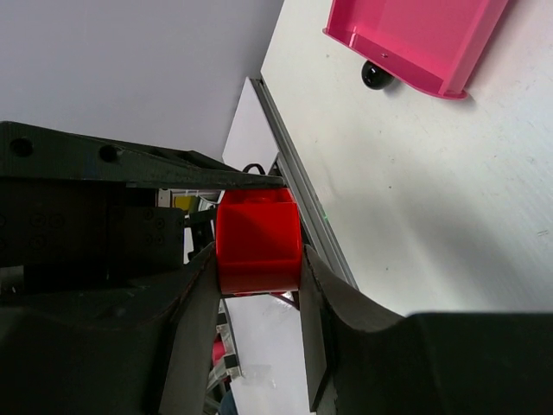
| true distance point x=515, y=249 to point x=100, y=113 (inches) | 25.5 |
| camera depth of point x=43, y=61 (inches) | 19.9 |
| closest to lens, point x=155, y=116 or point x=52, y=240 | point x=52, y=240 |
